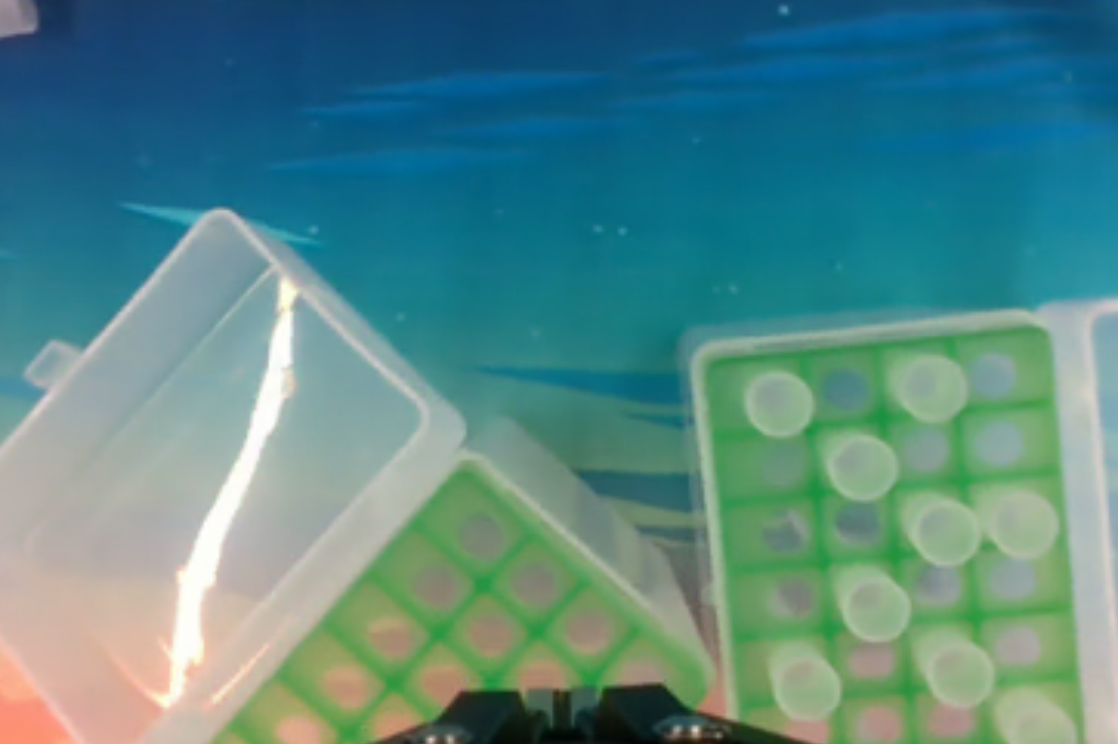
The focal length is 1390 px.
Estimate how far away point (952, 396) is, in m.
0.327
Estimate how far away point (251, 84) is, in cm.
46.7
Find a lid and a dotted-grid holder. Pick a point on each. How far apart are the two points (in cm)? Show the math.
Lid: at (217, 464), depth ≈ 47.4 cm
Dotted-grid holder: at (884, 492), depth ≈ 33.1 cm
Difference in the image plane ≈ 19.5 cm
Depth difference = 47.4 - 33.1 = 14.3 cm
Straight-line distance = √(difference in the image plane² + depth difference²) = √(19.5² + 14.3²) = 24.2 cm
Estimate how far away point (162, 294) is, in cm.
39.5
